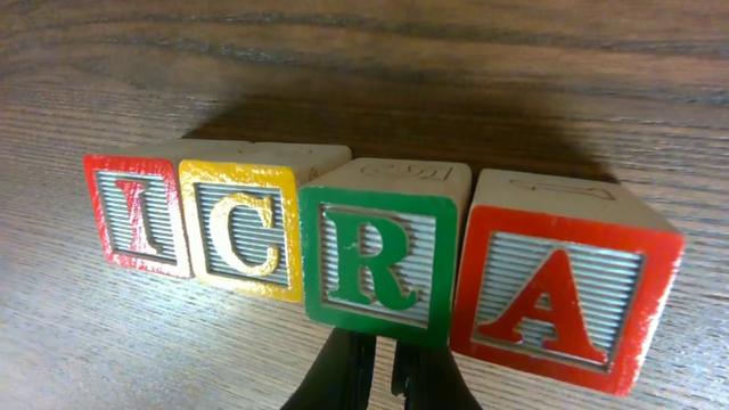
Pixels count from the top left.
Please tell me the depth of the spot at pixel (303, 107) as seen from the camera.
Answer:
Somewhere near 10.1 cm.
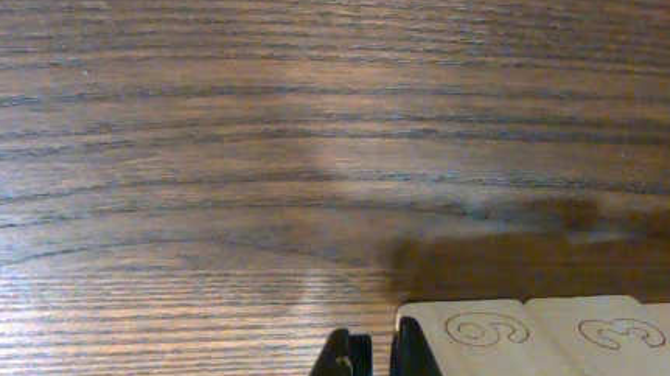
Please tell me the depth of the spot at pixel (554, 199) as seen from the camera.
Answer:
Somewhere near 11.0 cm.
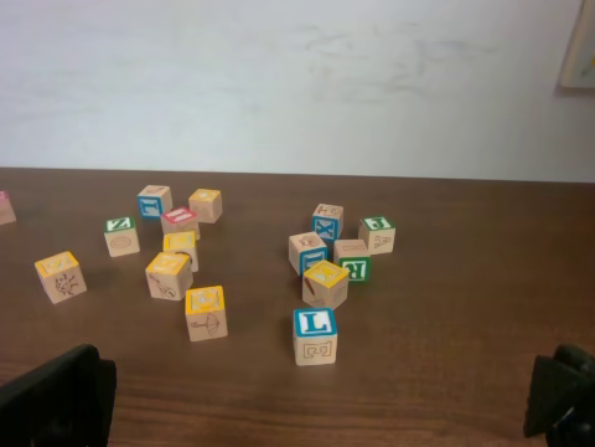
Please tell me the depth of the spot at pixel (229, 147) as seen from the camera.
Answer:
Somewhere near 62.7 cm.
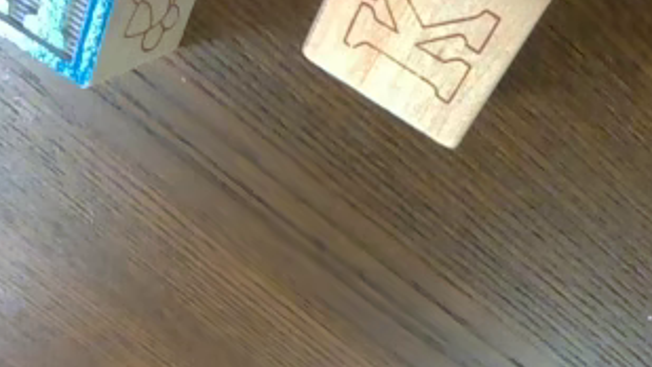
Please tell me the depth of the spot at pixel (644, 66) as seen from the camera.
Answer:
Somewhere near 12.4 cm.
